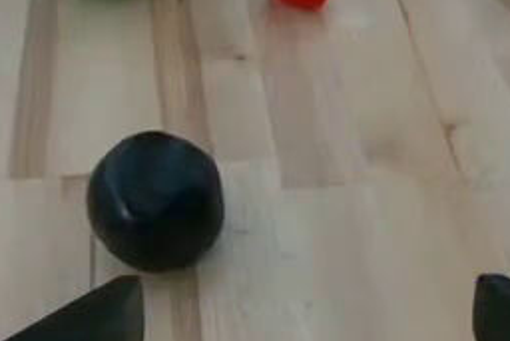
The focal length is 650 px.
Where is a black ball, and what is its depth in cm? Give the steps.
Pixel: (154, 200)
Edge pixels: (155, 132), (155, 272)
Apparent size = 272 - 132 = 140 px
Actual size ≈ 5.6 cm
Distance from the camera = focal length · actual size / apparent size = 650 · 5.6 / 140 = 26.0 cm
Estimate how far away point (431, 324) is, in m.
0.27
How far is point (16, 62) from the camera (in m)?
0.35
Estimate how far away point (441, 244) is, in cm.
29.1
